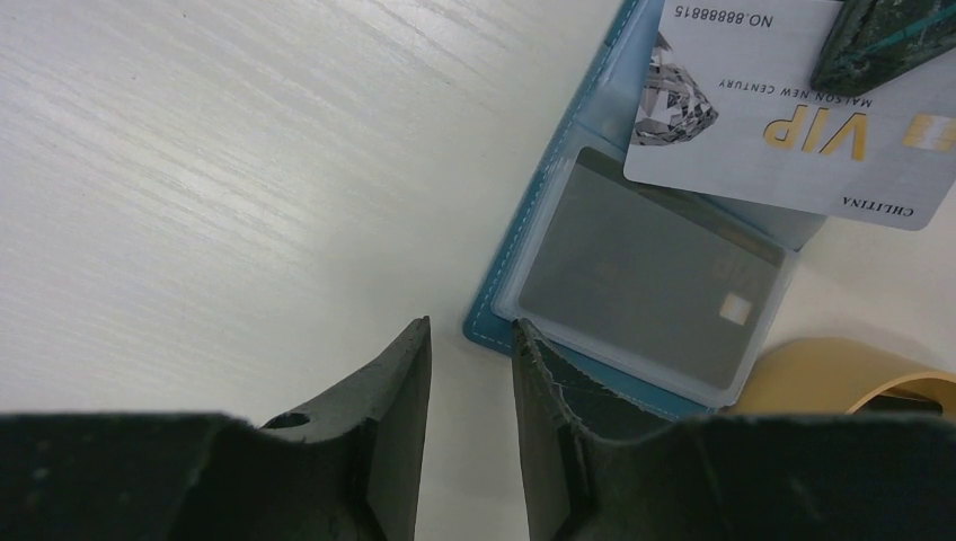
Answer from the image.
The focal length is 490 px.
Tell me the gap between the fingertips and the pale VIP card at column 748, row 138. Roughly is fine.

I'd put it at 10 cm.

